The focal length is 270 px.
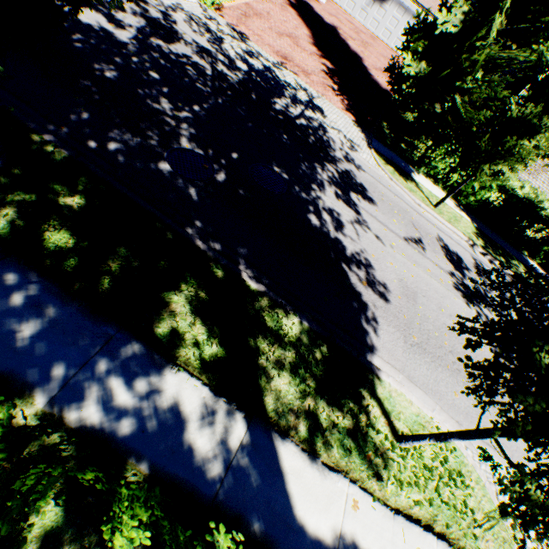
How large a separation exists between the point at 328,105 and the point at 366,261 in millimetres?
9772

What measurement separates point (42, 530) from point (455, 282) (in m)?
10.9

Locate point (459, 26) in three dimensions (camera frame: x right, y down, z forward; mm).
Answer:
(7276, -9775, 10805)

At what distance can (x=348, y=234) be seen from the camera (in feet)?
26.1

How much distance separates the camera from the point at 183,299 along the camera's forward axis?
439 cm

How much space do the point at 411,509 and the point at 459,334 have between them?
310cm

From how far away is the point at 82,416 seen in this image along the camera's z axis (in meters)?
3.15

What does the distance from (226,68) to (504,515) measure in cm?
1344

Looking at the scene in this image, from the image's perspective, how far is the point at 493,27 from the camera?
34.0ft

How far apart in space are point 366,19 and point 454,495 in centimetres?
3631

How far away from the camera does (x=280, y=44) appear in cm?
1479

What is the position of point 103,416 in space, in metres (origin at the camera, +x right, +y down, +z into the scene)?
(-2.01, 1.67, 3.23)

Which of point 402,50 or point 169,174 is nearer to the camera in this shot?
point 169,174

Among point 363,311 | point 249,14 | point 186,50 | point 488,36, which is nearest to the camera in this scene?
point 363,311

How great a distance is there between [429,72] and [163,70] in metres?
10.5

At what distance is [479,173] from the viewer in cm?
1059

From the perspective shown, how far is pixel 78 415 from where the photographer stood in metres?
3.13

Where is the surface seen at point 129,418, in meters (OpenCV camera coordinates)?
(-1.76, 1.74, 3.33)

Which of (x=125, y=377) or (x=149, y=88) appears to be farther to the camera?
(x=149, y=88)

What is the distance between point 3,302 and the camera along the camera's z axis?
3385 millimetres

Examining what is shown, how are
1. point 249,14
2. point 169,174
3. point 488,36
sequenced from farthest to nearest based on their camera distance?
point 249,14 → point 488,36 → point 169,174

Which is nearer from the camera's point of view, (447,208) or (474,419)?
(474,419)

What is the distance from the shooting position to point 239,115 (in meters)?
8.87
